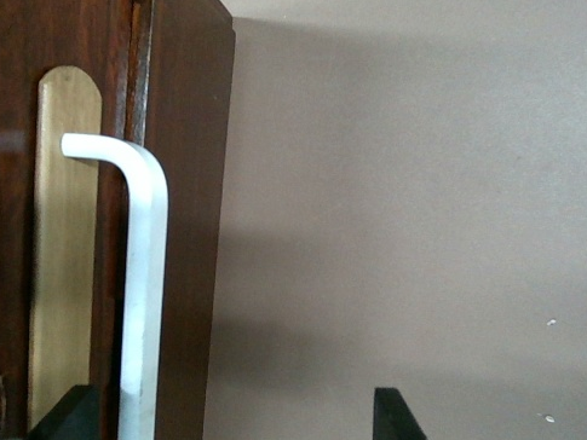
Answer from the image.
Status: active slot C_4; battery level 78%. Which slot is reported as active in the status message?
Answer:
The active slot is C_4.
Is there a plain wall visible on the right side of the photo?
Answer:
Yes, there is.
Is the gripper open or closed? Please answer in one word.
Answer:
Open
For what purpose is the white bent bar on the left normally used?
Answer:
It is normally used as a handle for pulling something open or closed.
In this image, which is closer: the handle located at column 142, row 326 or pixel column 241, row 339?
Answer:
The handle located at column 142, row 326
